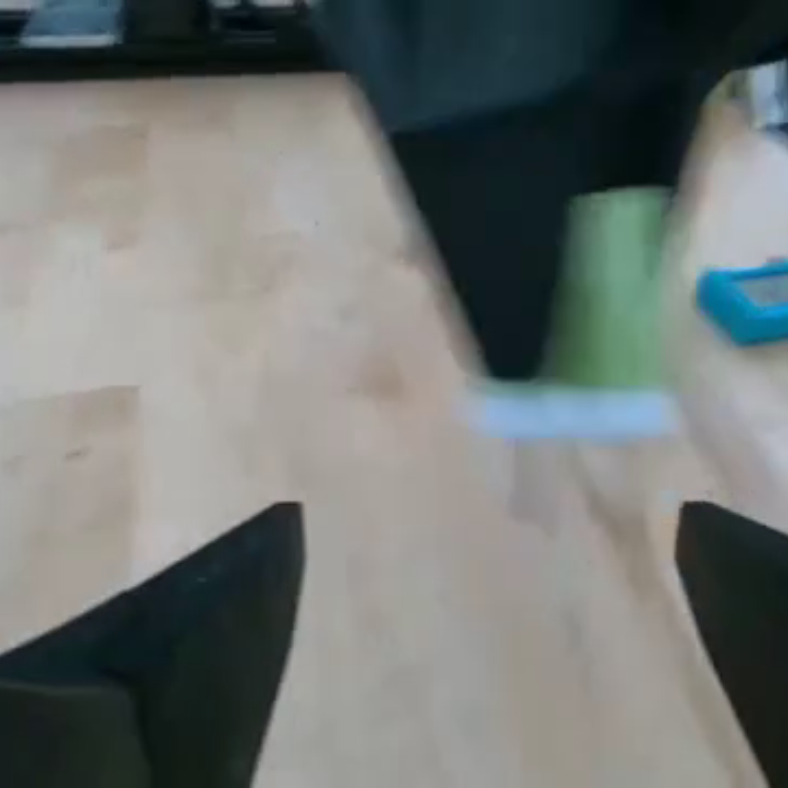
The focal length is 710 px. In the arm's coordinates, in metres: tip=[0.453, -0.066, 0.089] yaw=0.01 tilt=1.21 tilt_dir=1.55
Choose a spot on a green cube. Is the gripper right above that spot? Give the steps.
Green cube: at (613, 311)
Going straight down, the gripper lands at: (486, 525)
Error right in the picture: about 0.014 m
Error up in the picture: about 0.010 m
Picture right, in the arm's axes = (cos(yaw), sin(yaw)) = (cos(0.01), sin(0.01)) = (1.000, 0.010)
Picture up, in the arm's axes = (-sin(yaw), cos(yaw)) = (-0.010, 1.000)
Move = error right * picture right + error up * picture up = 0.014 * (1.000, 0.010) + 0.010 * (-0.010, 1.000) = (0.014, 0.010) m
Target = tip + move = (0.453, -0.066) + (0.014, 0.010) = (0.467, -0.056) m
Distance to move = sqrt(0.014^2 + 0.010^2) = 0.017 m
Lined up (within 0.02 m)? 0.017 < 0.02, so yes
